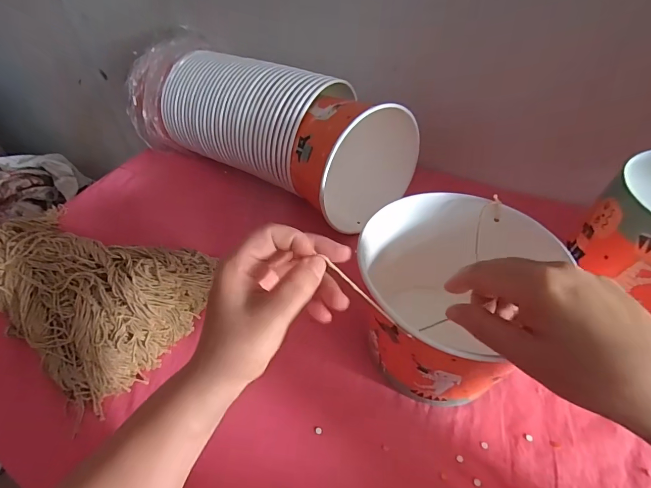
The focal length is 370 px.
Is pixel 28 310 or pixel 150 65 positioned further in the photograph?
pixel 150 65

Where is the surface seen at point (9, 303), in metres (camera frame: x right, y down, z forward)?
(-0.361, 0.068, 0.392)

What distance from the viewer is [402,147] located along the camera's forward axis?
48.7 cm

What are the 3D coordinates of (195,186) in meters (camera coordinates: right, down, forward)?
(-0.207, -0.091, 0.572)

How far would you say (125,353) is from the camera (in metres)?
0.371

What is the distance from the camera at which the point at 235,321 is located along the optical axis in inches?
8.79

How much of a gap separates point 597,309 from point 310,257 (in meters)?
0.153

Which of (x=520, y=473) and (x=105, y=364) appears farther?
(x=105, y=364)

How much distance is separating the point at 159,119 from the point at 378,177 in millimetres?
358

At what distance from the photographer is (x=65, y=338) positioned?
37.0cm

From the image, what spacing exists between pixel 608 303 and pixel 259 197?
1.465ft

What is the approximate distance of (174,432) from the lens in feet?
0.738

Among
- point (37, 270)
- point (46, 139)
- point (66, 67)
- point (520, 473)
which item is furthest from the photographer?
point (46, 139)

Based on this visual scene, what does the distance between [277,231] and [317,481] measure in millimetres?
224

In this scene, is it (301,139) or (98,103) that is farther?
(98,103)

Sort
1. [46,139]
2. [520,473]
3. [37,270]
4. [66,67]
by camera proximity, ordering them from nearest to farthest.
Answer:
1. [520,473]
2. [37,270]
3. [66,67]
4. [46,139]

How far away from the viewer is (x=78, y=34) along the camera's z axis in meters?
0.794

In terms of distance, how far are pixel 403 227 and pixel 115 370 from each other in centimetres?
32.2

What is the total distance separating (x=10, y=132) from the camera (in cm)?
125.9

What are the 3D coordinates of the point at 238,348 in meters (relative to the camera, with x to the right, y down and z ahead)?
(-0.053, 0.063, 0.221)

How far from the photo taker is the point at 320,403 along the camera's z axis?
1.157ft

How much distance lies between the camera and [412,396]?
1.192ft

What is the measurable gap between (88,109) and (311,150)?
878 millimetres
